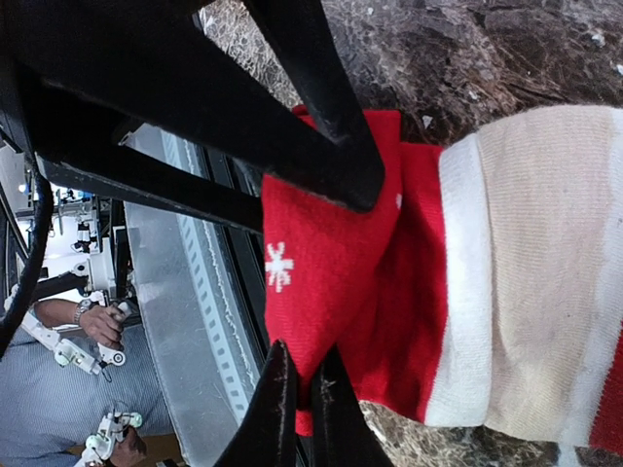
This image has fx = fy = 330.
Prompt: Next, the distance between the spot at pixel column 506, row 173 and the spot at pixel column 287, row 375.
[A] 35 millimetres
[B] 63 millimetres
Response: [B]

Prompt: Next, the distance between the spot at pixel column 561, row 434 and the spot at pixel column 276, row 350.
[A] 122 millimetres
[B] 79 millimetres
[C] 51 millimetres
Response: [B]

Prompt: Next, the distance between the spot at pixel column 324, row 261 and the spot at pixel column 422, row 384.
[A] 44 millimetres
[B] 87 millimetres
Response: [A]

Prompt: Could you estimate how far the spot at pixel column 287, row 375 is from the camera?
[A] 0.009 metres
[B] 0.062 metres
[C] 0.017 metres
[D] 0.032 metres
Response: [B]

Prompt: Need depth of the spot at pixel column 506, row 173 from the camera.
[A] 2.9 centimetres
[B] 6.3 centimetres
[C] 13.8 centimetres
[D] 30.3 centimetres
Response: [B]

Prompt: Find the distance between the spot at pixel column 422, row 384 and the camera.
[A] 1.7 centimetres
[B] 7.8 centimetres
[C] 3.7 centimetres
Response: [B]

